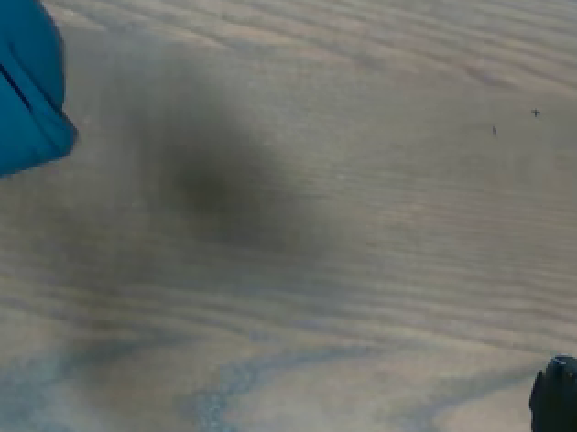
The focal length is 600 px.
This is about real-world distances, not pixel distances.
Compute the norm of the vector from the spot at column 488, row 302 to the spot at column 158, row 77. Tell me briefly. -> Around 9.2 in.
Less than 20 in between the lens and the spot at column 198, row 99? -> yes
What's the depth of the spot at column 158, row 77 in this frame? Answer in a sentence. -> The spot at column 158, row 77 sits about 13.9 in away.
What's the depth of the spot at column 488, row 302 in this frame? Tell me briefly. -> Depth: 13.9 in.
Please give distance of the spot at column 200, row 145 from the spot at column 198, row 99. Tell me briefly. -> Around 1.2 in.
